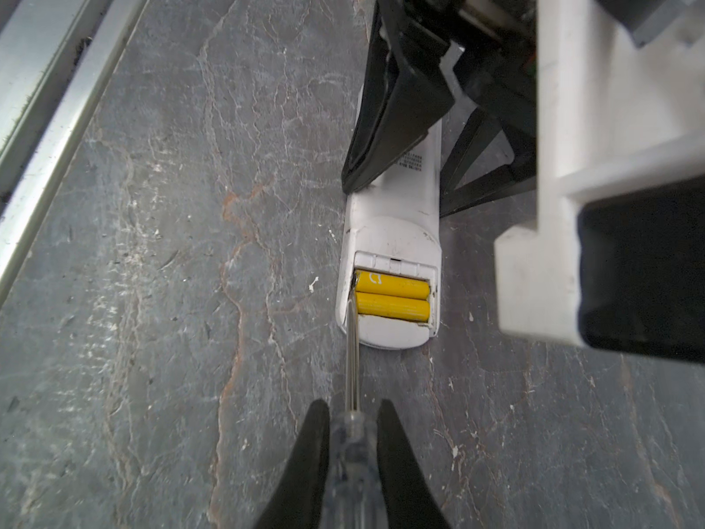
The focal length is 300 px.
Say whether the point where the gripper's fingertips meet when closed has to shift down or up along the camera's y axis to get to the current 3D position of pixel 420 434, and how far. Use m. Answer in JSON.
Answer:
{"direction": "down", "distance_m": 0.040}

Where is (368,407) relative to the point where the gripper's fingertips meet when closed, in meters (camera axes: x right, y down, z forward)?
(0.009, 0.022, 0.061)

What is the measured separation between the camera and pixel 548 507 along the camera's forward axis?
18.6 cm

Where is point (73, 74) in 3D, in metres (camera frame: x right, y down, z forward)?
(-0.131, -0.084, 0.137)

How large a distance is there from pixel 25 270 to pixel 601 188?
0.631ft

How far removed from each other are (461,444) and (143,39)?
10.46 inches

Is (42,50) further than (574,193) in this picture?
Yes

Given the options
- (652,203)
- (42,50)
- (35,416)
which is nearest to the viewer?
(652,203)

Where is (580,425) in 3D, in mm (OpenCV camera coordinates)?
(156, 103, 206)

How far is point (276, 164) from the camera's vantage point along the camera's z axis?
16.1 cm

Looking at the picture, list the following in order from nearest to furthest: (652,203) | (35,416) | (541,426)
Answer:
(652,203)
(35,416)
(541,426)

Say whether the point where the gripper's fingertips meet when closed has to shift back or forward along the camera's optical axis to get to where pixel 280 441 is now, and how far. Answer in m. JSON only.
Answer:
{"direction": "forward", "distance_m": 0.044}

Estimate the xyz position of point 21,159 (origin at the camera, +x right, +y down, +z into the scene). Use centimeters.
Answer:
(-14.1, -4.2, 12.5)

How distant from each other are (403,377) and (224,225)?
4.78 inches

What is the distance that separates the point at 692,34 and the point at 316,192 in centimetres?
14.1

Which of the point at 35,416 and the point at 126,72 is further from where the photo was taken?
the point at 126,72

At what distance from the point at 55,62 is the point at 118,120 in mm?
37

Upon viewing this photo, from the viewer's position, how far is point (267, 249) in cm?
15.2

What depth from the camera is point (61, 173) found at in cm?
12.8

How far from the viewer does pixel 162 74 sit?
0.148 metres

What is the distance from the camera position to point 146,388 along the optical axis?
0.126 metres

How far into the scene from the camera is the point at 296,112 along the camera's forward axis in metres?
0.171

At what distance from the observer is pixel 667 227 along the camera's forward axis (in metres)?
0.054

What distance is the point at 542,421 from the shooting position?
0.642ft

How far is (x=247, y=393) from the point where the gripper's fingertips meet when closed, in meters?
0.064

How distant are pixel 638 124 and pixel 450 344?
0.447 ft

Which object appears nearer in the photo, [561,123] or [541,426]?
[561,123]
